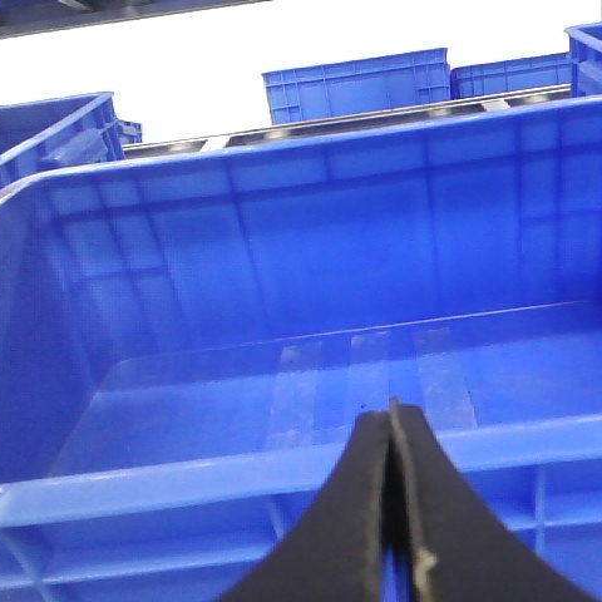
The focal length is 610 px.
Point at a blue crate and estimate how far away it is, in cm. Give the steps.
Location: (411, 78)
Opposite edges: (269, 99), (448, 73)
Size in the image = √((448 − 269)² + (99 − 73)²) = 181 px
True size ≈ 39.0 cm
Distance = focal length × true size ÷ size in the image = 610 × 39.0 ÷ 181 = 131.4 cm
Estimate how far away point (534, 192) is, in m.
0.44
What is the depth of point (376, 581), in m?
0.07
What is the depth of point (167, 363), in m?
0.48
